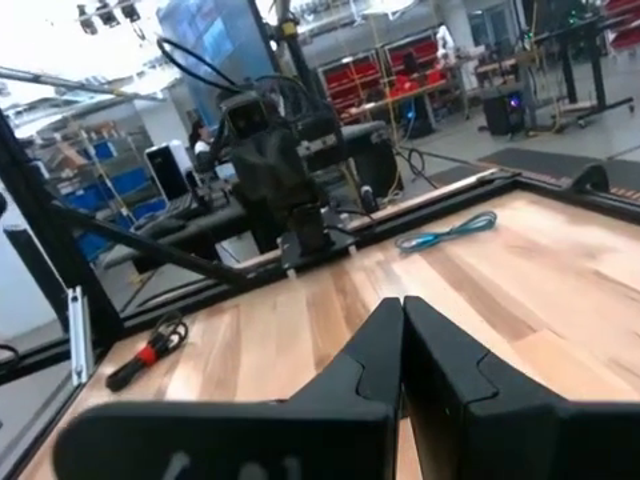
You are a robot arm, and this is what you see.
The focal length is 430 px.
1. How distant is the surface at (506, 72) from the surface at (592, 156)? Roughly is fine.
The 3D distance between the surface at (592, 156) and the surface at (506, 72) comes to 2.0 m.
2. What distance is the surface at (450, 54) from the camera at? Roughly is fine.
Seen from the camera, the surface at (450, 54) lies at a depth of 4.9 m.
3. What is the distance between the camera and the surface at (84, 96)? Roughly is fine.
The surface at (84, 96) appears at a camera distance of 4.5 m.
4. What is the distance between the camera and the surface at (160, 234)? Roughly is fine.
Seen from the camera, the surface at (160, 234) lies at a depth of 1.1 m.
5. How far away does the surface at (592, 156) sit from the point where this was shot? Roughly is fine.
The camera is separated from the surface at (592, 156) by 3.2 m.
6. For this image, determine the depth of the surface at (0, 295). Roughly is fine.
Seen from the camera, the surface at (0, 295) lies at a depth of 3.8 m.
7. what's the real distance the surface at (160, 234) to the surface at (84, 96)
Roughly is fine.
The 3D distance between the surface at (160, 234) and the surface at (84, 96) comes to 4.1 m.
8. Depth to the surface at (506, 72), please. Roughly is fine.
The estimated depth of the surface at (506, 72) from the camera is 4.8 m.
